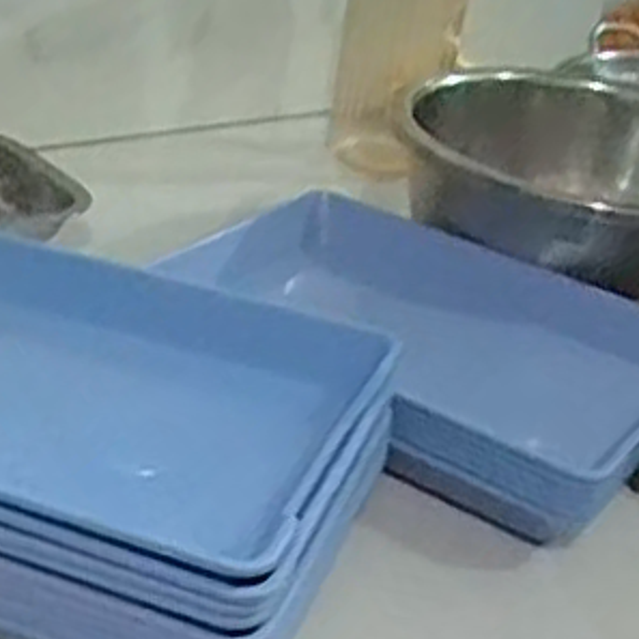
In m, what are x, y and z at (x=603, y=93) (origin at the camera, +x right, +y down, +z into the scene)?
(0.164, -0.131, 0.736)

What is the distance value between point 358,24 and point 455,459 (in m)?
0.441

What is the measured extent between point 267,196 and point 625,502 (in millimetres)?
340

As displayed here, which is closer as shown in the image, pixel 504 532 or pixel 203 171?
pixel 504 532

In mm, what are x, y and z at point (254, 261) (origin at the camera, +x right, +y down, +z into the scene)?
(-39, -34, 734)

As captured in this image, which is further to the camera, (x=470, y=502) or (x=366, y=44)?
(x=366, y=44)

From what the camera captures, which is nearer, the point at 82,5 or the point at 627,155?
the point at 627,155

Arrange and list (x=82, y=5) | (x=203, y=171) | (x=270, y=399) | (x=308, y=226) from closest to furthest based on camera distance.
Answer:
(x=270, y=399) → (x=308, y=226) → (x=203, y=171) → (x=82, y=5)

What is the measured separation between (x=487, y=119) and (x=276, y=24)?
0.891 ft

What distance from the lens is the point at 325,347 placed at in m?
0.555

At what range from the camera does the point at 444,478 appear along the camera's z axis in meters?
0.577

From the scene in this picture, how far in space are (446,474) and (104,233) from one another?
339 mm

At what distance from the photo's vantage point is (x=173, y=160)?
2.633 feet

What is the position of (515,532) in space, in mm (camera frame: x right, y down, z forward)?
(90, 98, 570)

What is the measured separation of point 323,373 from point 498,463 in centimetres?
8.8

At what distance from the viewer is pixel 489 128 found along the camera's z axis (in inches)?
31.59

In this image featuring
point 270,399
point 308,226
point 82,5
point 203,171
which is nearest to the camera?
point 270,399

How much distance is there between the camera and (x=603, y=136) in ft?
2.498

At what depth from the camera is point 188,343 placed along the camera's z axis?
56.3 centimetres

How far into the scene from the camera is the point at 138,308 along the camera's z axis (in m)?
0.567

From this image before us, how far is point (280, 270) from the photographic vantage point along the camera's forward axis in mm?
731

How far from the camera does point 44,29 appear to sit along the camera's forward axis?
34.96 inches
